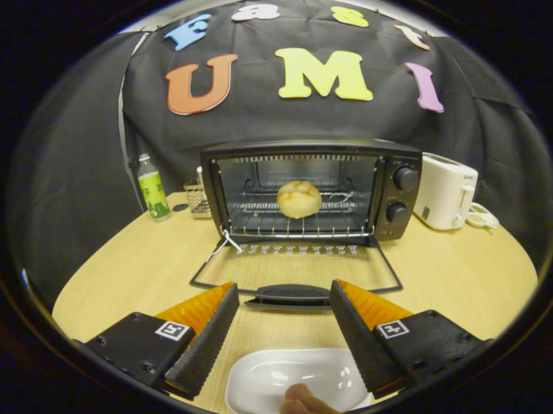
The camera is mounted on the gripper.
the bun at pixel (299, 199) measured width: 7 cm
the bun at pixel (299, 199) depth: 26 cm
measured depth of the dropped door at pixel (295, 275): 26 cm
